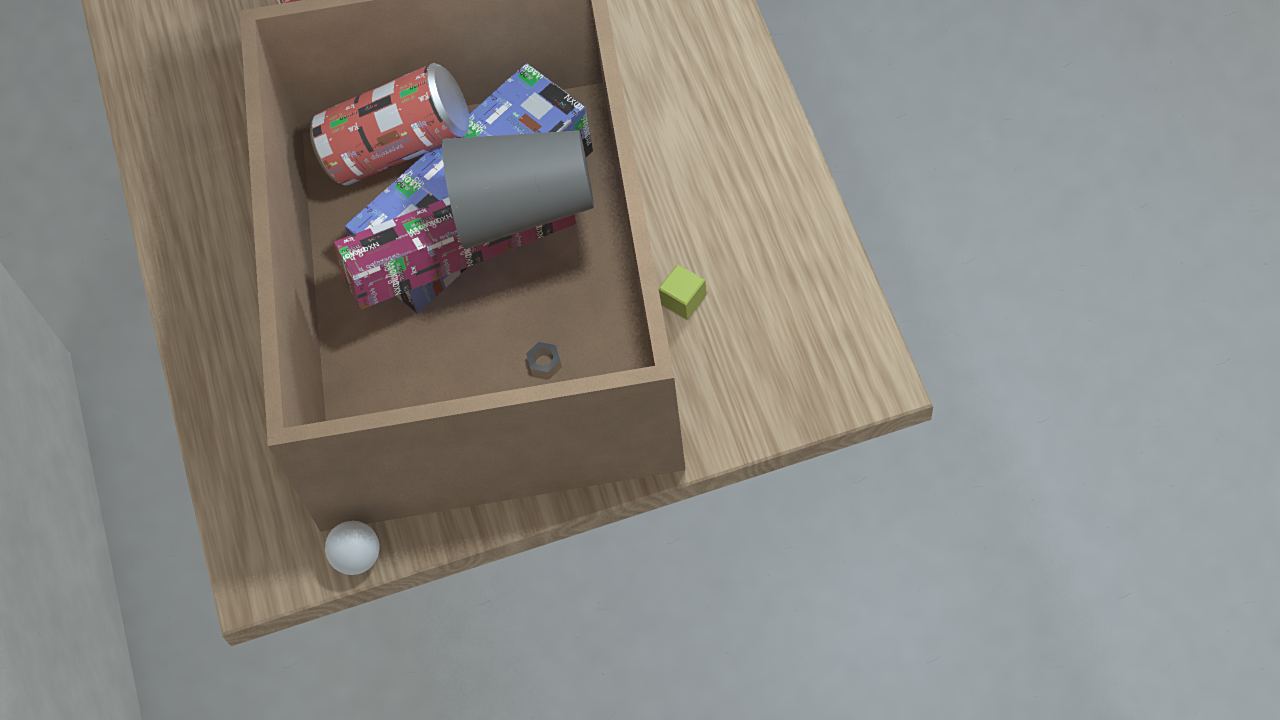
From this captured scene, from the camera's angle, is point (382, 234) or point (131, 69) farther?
point (131, 69)

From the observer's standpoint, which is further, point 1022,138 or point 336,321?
point 1022,138

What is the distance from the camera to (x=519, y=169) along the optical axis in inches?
55.69

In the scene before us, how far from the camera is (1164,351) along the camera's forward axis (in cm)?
253.6

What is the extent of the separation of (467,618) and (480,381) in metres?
0.949

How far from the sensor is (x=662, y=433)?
143.1 centimetres

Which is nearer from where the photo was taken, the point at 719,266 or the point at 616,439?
the point at 616,439

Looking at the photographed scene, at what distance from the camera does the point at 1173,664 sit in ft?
7.677

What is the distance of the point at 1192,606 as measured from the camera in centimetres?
237.2

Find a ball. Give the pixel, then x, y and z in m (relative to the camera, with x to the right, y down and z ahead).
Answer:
[352, 547], at (-0.225, 0.147, 1.446)

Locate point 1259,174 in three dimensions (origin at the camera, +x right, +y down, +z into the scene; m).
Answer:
(0.887, -0.266, 2.651)

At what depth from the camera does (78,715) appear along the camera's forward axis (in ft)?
6.954

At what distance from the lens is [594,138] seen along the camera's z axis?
1647mm

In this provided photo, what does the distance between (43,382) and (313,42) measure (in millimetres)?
1068

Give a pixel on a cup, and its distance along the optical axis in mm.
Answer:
[514, 182], 1414 mm

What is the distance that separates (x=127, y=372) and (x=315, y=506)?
1.279 m

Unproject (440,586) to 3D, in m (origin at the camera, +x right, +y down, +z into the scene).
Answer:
(-0.265, 0.301, 2.457)

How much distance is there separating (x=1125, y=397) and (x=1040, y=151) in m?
0.407

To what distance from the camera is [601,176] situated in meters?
1.629
